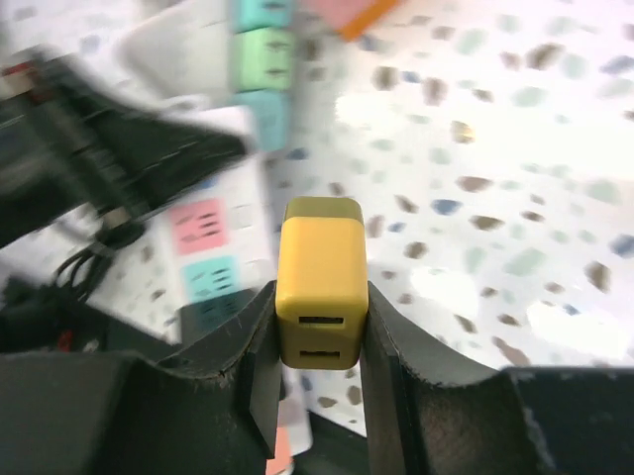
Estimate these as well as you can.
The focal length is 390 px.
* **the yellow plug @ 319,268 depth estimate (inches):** 5
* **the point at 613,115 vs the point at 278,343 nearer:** point at 278,343
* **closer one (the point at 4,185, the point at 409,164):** point at 4,185
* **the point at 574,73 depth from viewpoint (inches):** 10
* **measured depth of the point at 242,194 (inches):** 11
